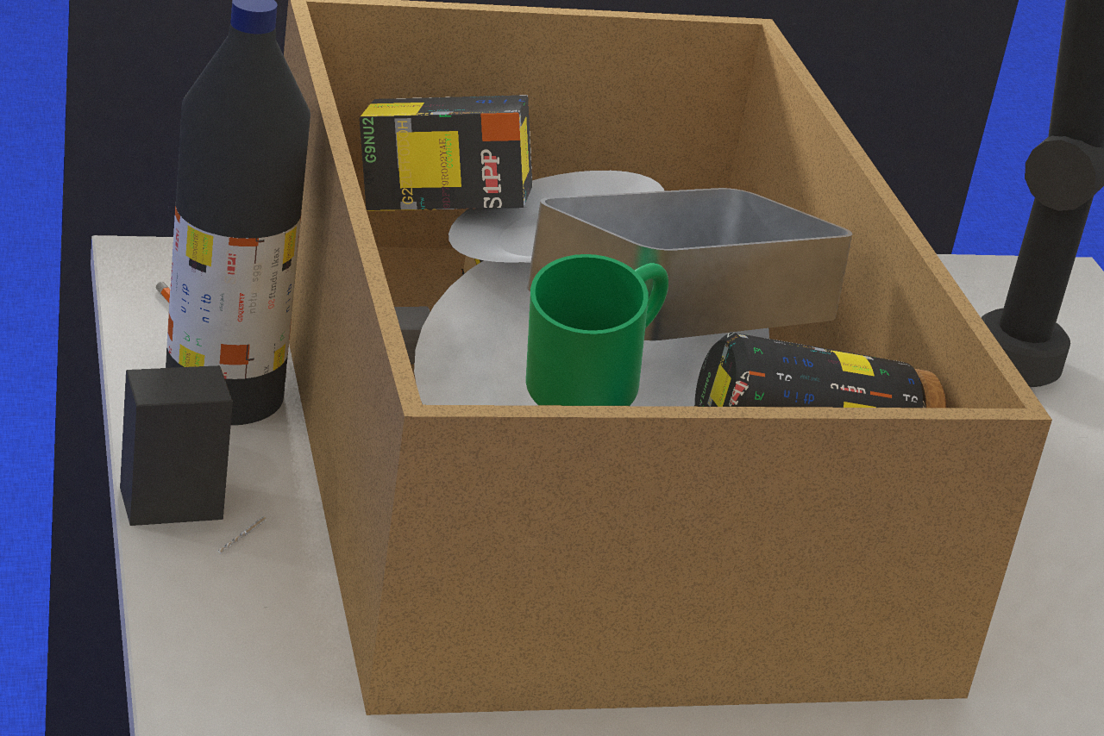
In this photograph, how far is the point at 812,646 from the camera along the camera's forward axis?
1.436 meters

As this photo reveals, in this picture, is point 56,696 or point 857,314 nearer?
point 857,314

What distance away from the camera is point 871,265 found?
1624 millimetres

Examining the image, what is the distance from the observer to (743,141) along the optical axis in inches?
74.76

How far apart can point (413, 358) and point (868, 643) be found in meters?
0.464

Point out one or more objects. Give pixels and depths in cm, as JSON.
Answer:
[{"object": "box", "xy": [175, 445], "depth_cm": 149.5}]

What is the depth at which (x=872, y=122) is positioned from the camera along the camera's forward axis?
2.291 metres

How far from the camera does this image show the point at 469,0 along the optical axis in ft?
6.973

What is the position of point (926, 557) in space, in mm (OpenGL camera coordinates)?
(234, -118, -1415)

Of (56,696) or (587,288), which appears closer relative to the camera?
(587,288)

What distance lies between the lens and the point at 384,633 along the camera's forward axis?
1.358 metres

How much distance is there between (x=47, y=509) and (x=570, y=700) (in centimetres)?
167.9

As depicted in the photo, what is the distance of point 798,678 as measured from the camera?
57.01 inches

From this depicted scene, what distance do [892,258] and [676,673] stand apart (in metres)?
0.353

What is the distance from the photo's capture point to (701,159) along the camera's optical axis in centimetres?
191.3

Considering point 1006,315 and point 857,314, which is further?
point 1006,315

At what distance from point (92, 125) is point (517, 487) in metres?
0.940

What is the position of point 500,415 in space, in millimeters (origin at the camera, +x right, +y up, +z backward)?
(-29, -27, -1292)
